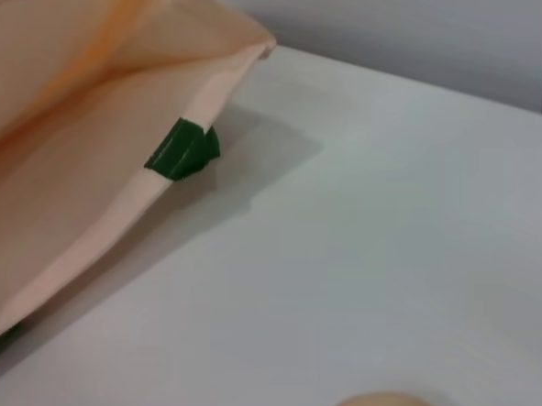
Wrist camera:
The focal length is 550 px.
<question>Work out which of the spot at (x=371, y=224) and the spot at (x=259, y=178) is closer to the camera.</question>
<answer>The spot at (x=371, y=224), I think.</answer>
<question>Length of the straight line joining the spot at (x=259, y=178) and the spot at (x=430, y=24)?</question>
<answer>I'd say 172 millimetres.</answer>
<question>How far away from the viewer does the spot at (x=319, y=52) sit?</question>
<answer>The camera is 511 millimetres from the spot at (x=319, y=52).</answer>
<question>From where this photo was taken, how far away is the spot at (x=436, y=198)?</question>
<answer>332 millimetres from the camera.</answer>
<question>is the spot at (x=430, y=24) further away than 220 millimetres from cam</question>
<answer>yes</answer>
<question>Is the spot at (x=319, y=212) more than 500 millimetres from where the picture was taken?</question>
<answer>no</answer>
